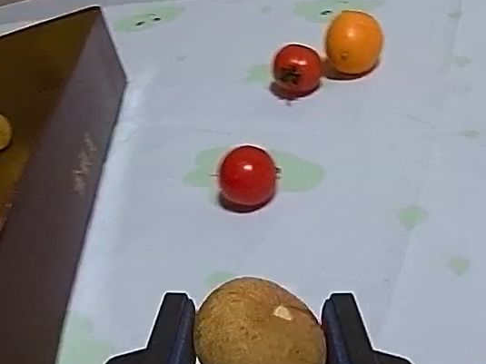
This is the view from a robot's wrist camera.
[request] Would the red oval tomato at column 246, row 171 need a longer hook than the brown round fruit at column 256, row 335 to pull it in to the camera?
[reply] Yes
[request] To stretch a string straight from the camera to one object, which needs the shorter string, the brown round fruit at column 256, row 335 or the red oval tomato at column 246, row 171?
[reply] The brown round fruit
